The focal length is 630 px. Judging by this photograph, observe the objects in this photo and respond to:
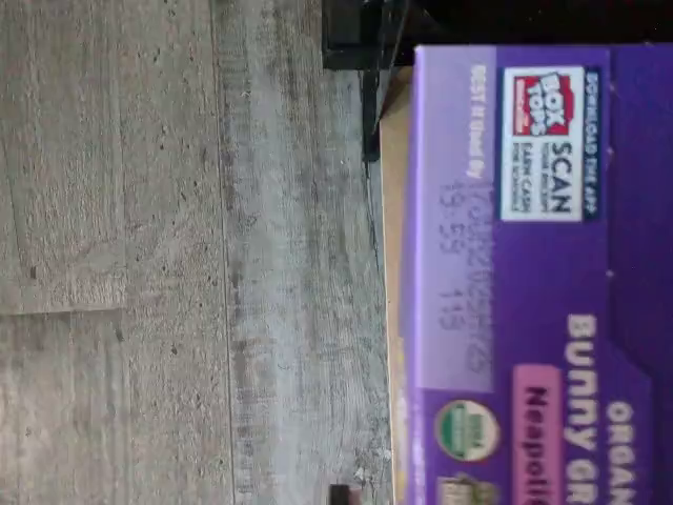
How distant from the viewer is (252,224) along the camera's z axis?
0.375m

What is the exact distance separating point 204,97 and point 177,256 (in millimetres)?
95

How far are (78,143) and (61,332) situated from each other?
110 mm

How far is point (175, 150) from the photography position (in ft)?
1.229

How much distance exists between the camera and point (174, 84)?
0.376 meters

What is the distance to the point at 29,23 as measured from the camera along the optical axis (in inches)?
14.72

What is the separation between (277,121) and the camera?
1.240 feet

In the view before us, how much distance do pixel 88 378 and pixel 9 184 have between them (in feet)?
0.398

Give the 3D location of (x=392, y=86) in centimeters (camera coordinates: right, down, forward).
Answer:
(2.3, -8.5, 30.6)

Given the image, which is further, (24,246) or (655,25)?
(24,246)

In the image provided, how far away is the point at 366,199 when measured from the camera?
1.244ft

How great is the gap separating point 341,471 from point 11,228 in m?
0.239

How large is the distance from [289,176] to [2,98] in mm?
173

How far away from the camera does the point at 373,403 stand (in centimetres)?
37.6

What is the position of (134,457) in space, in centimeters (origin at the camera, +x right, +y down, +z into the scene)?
(-12.2, 11.1, 36.8)

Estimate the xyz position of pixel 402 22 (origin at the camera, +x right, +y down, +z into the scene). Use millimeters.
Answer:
(17, -72, 191)

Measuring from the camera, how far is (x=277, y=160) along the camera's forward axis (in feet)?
1.237

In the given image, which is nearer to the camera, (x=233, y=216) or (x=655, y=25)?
(x=655, y=25)

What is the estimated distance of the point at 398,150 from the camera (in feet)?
0.997

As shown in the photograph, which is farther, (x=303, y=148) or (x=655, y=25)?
(x=303, y=148)

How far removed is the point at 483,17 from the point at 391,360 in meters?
0.156
